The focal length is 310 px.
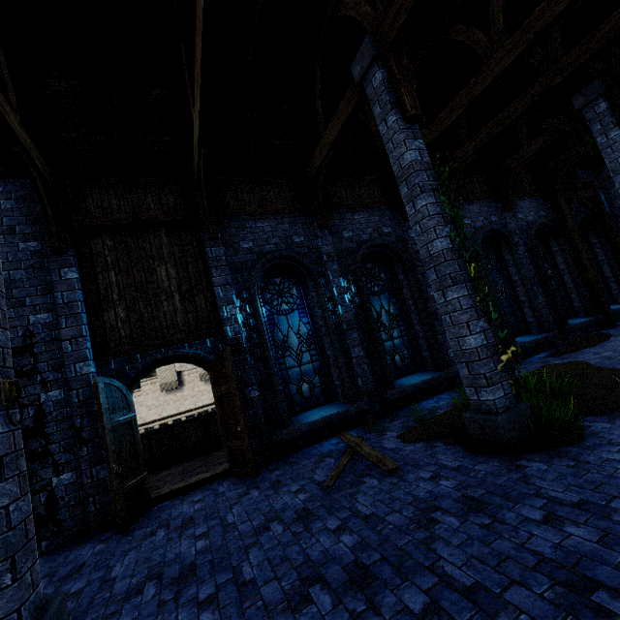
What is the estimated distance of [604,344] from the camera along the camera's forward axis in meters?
9.52

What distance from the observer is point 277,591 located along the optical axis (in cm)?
290

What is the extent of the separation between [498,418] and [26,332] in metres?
8.22

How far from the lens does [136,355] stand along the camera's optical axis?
6488 mm

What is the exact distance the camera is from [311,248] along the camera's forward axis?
8.48 metres

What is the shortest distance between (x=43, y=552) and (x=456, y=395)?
9.06m

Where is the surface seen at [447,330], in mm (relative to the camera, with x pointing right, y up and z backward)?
(2232, -339, -5047)

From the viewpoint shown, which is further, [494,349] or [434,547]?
[494,349]

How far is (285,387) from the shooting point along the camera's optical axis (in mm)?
7750

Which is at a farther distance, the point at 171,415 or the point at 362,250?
the point at 171,415

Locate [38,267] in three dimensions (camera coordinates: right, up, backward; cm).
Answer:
(-539, 84, -615)

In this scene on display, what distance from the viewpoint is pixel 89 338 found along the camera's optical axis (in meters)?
6.21

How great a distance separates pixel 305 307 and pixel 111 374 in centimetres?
466

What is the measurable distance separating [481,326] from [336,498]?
333 centimetres

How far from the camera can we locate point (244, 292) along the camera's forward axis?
7.53m

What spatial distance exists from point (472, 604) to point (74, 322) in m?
7.22

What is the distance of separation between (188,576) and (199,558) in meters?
0.32

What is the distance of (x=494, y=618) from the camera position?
210 cm

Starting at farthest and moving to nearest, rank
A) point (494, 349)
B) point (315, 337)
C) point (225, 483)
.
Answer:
point (315, 337), point (225, 483), point (494, 349)

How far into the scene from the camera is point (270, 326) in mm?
7977

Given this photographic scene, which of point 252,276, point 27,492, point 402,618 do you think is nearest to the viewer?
point 402,618

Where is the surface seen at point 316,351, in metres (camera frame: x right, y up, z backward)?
(0.17, -1.10, -8.27)

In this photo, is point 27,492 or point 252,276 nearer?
point 27,492
